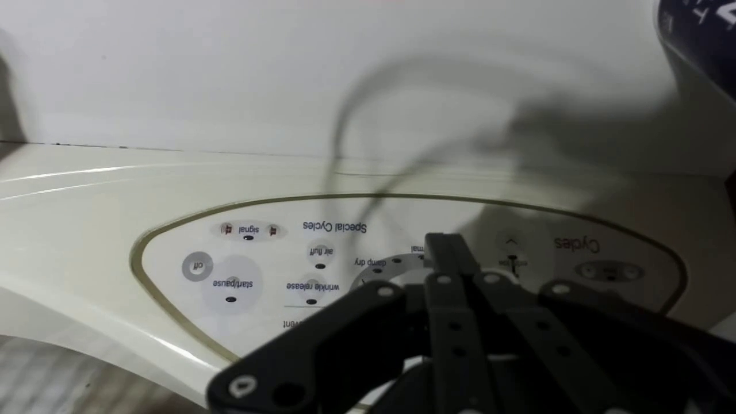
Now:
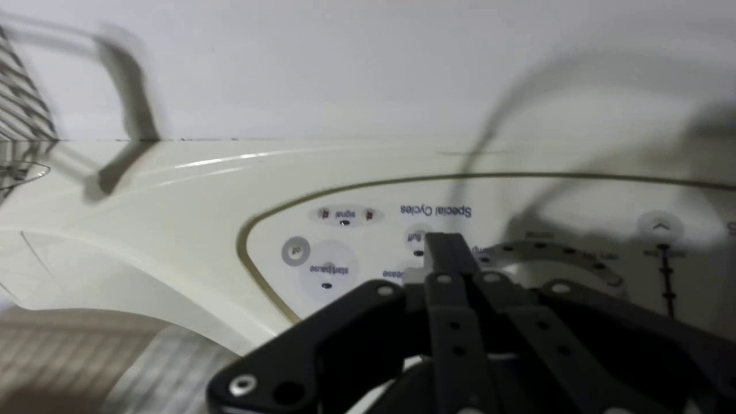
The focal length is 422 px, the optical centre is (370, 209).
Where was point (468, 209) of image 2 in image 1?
[364, 226]
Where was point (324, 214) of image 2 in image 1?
[227, 229]
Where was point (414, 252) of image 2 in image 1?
[316, 265]
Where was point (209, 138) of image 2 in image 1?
[92, 144]
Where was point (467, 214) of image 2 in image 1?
[363, 230]
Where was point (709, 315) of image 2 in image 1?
hidden
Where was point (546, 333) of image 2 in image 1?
on the gripper
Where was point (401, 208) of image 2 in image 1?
[303, 224]
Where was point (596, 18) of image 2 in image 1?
[470, 75]
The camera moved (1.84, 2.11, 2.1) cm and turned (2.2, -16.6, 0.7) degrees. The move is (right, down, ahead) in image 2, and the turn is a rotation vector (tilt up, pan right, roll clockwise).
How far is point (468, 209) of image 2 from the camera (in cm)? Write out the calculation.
Same point in image 1: (364, 226)
Lens distortion: small
With the camera's turn undone = (364, 226) rotated by (-2.2, 16.6, -0.7) degrees = (490, 243)
Disparity in y = 243 - 209 = 34 px
Pixels from centre = 243 - 209 = 34 px
Depth = (focal length · move down - pixels from centre · move ahead) / disparity = (422 · 2.11 - 34 · 2.1) / 34 = (890.42 - 71.4) / 34 = 819.02 / 34 = 24.1 cm
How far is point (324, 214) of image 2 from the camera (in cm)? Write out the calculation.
Same point in image 1: (227, 229)
Lens distortion: small
With the camera's turn undone = (227, 229) rotated by (-2.2, 16.6, -0.7) degrees = (355, 245)
Disparity in x = 355 - 324 = 31 px
Pixels from centre = 355 - 370 = -15 px
Depth = (focal length · move right - pixels from centre · move ahead) / disparity = (422 · 1.84 - (-15) · 2.1) / 31 = (776.48 - (-31.5)) / 31 = 807.98 / 31 = 26.1 cm
